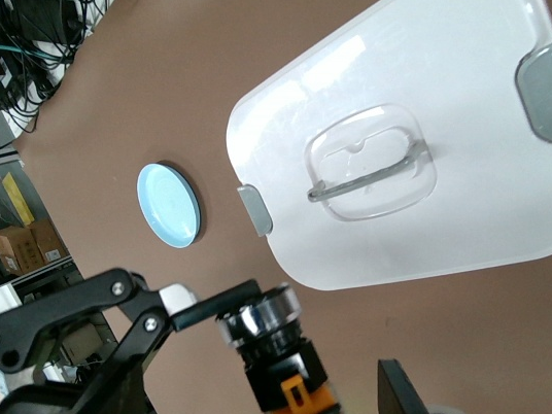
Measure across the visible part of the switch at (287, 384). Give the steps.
Physical size ~ 3.1 cm
Edges: (256, 398), (323, 369)
Size in pixels = sqrt((323 - 256)**2 + (398 - 369)**2) = 73 px
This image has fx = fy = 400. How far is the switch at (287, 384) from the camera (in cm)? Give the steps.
Distance from the camera = focal length * physical size / size in pixels = 400 * 3.1 / 73 = 17.0 cm
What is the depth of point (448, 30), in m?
0.29
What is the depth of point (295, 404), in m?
0.16
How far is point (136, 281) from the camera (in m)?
0.17
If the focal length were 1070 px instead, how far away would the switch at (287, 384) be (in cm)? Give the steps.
Distance from the camera = focal length * physical size / size in pixels = 1070 * 3.1 / 73 = 45.4 cm
